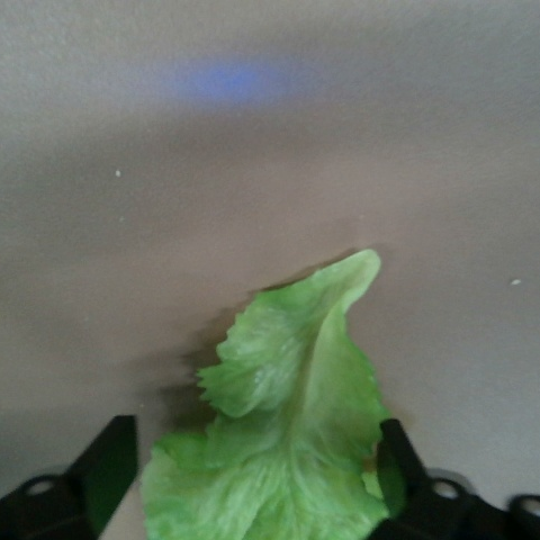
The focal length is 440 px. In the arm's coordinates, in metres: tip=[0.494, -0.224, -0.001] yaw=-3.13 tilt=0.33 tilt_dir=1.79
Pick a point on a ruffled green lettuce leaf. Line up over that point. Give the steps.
Ruffled green lettuce leaf: at (287, 426)
Going straight down, the gripper lands at: (261, 430)
Offset right in the image ≈ 0.009 m
Offset up in the image ≈ 0.009 m
Image right, in the arm's axes = (cos(yaw), sin(yaw)) = (cos(-3.13), sin(-3.13)) = (-1.000, -0.012)
Image up, in the arm's axes = (-sin(yaw), cos(yaw)) = (0.012, -1.000)
Move = offset right × image right + offset up × image up = 0.009 × (-1.000, -0.012) + 0.009 × (0.012, -1.000) = (-0.009, -0.009) m
Goal = tip + move = (0.494, -0.224) + (-0.009, -0.009) = (0.485, -0.233) m
Distance to move = √((-0.009)² + (-0.009)²) = 0.013 m
Lined up before the move (within 0.02 m)? 0.013 < 0.02, so yes
